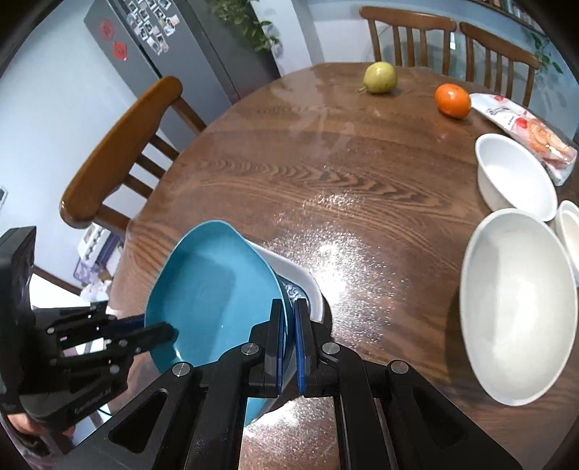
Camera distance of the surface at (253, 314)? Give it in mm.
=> 148 millimeters from the camera.
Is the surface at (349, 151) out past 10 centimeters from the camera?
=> Yes
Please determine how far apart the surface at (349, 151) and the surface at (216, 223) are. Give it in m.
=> Estimated: 0.185 meters.
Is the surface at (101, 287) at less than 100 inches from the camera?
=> Yes
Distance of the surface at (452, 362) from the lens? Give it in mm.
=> Close to 123 millimeters.
